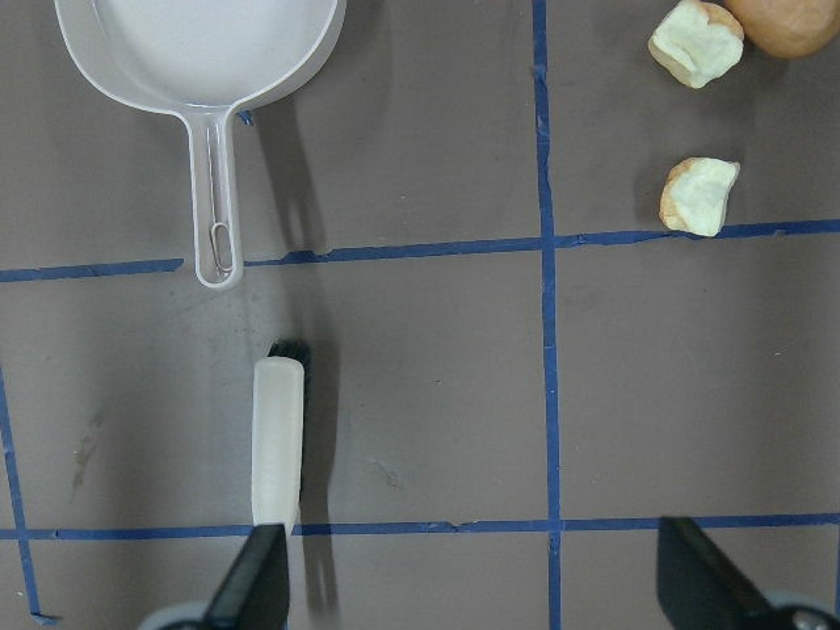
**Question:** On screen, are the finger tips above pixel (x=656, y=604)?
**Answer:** Yes.

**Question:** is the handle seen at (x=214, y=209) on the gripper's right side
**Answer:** No

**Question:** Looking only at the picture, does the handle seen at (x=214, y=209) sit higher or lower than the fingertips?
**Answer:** In the picture, the handle seen at (x=214, y=209) appears higher than the fingertips.

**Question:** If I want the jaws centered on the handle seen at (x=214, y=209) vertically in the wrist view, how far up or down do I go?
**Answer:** Offset is 10.1 cm up.

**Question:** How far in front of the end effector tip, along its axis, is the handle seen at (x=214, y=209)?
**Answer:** About 28.0 cm along the axis.

